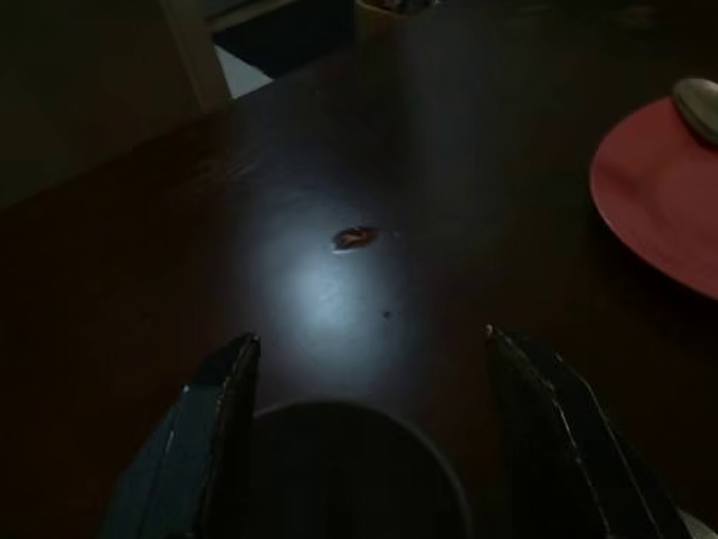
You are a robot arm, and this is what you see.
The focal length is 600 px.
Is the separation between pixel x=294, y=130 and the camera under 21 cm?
No.

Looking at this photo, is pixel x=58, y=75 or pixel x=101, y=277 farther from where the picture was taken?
Looks like pixel x=58, y=75.

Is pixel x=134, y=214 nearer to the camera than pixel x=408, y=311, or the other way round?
Pixel x=408, y=311, I think.

